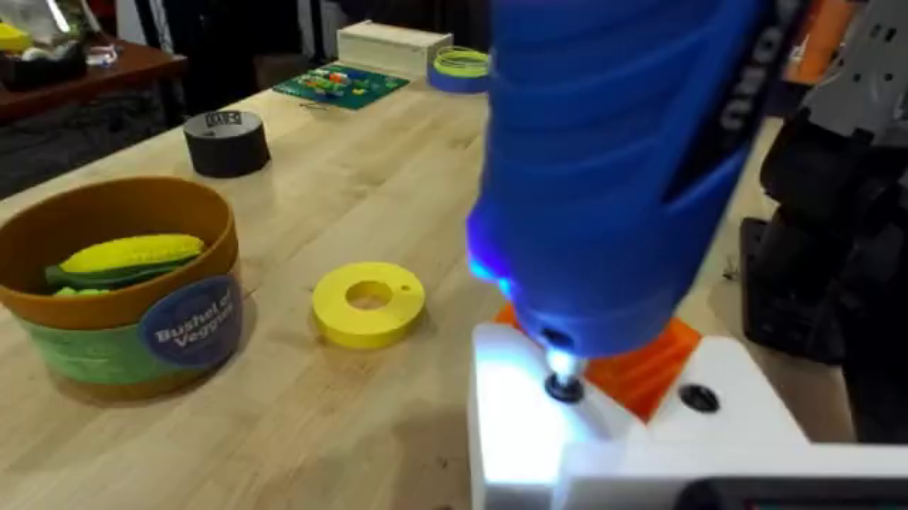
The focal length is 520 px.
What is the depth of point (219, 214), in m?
0.375
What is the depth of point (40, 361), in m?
0.361
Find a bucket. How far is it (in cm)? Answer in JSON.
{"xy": [121, 298], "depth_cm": 27.8}
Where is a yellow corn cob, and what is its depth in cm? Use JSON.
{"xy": [125, 255], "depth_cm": 34.4}
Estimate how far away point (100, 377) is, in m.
0.313
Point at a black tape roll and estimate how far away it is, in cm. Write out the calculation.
Location: (229, 140)
Endpoints: (188, 151), (266, 135)
Size in the image = √((266 - 188)² + (151 - 135)²) = 80 px
Real size ≈ 8.5 cm
Depth = focal length · real size / size in the image = 520 · 8.5 / 80 = 55.2 cm
